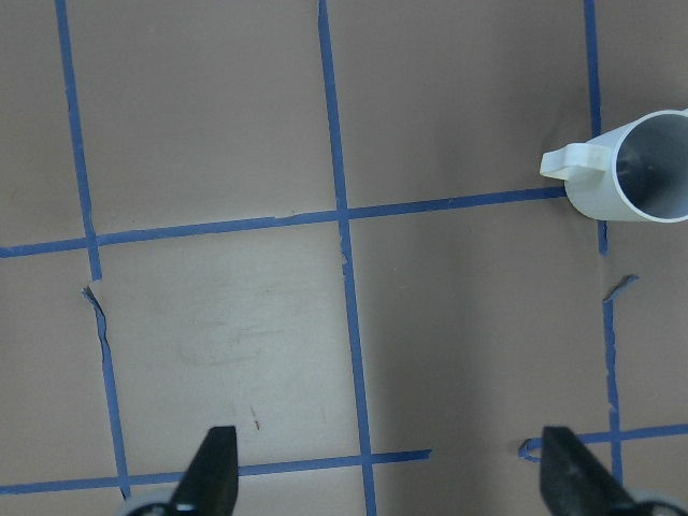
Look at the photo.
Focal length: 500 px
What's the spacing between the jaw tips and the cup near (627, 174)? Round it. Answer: It's 41 centimeters.
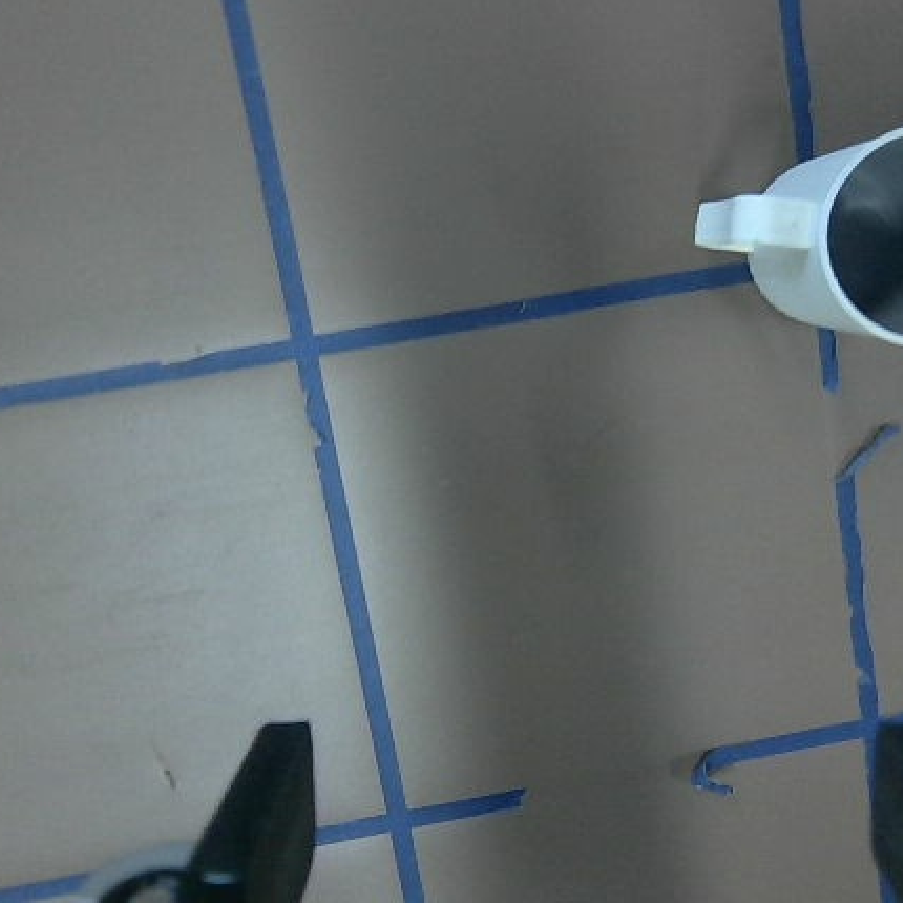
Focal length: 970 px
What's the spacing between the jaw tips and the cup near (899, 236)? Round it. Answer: It's 35 centimeters.
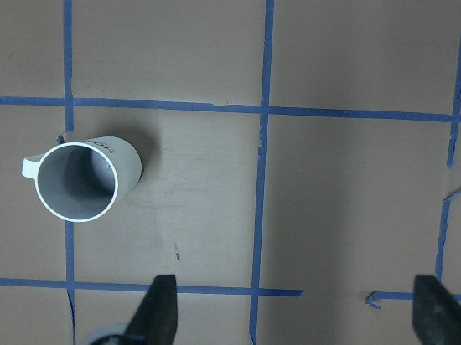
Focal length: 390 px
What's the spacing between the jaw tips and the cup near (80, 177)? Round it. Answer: It's 40 centimeters.
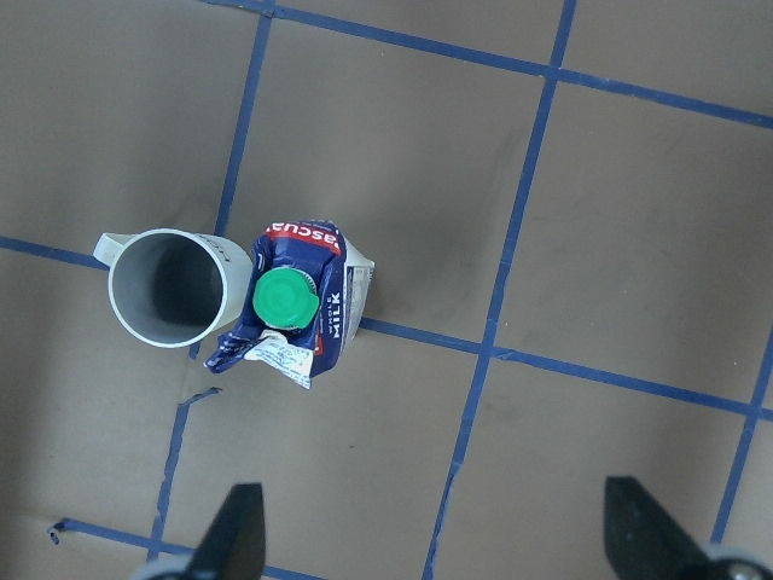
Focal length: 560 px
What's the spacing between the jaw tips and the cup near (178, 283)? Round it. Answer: It's 38 centimeters.
